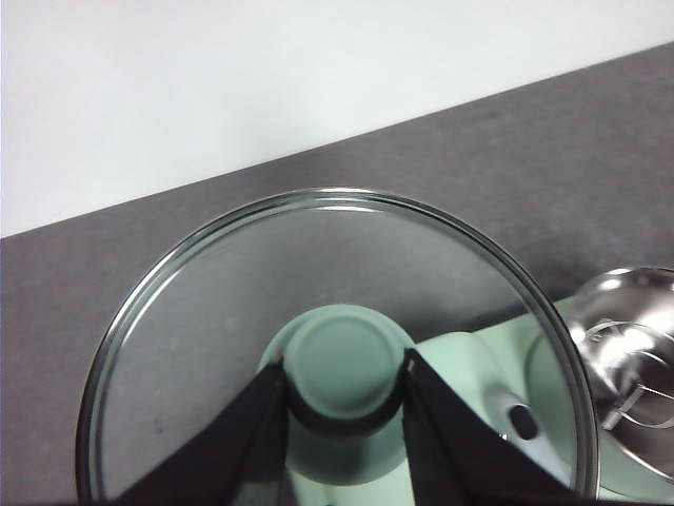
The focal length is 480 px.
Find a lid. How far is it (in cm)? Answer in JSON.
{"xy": [453, 292], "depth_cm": 45.4}
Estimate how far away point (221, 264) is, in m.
0.18
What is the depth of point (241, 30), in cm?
46.3
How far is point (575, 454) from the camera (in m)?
0.15
